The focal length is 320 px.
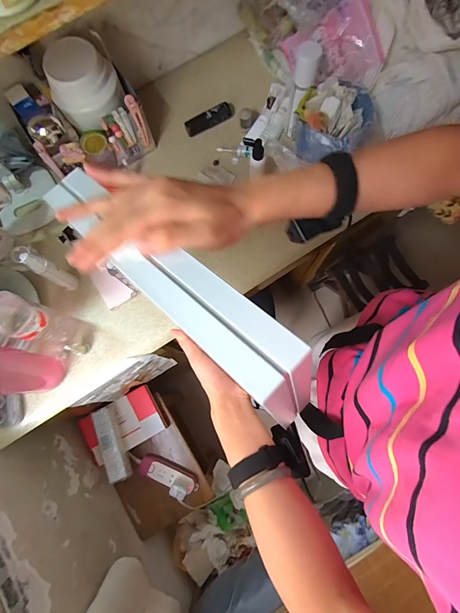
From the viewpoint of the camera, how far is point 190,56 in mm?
765

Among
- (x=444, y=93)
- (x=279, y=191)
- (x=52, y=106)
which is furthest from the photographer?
(x=52, y=106)

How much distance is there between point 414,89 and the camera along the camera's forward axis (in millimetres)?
574

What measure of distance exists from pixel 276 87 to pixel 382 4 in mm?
217

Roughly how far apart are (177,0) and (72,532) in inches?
43.26

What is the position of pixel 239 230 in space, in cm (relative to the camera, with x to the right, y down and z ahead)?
(0.9, -7.1, 30.4)

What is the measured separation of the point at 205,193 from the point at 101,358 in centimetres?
46.2

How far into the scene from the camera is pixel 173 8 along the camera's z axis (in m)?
0.662

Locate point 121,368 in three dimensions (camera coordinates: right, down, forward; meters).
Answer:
(-0.215, 0.125, 0.639)

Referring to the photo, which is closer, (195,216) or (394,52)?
(195,216)

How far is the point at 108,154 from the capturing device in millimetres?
662

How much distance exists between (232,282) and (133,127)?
35.6 centimetres

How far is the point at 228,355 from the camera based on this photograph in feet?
0.743

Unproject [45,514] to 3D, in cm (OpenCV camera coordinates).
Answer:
(-37.3, 42.1, 64.0)

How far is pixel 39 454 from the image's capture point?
0.707 m

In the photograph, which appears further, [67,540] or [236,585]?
[236,585]

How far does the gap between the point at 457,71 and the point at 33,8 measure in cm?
62.5

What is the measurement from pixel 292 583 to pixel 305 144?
2.099 ft

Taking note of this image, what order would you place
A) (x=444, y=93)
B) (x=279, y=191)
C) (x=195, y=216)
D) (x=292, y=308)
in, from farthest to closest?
(x=292, y=308) → (x=444, y=93) → (x=279, y=191) → (x=195, y=216)

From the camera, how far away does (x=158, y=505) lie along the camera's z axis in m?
0.911

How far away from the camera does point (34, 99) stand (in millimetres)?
627

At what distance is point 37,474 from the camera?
2.233 feet

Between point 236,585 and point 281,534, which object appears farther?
point 236,585
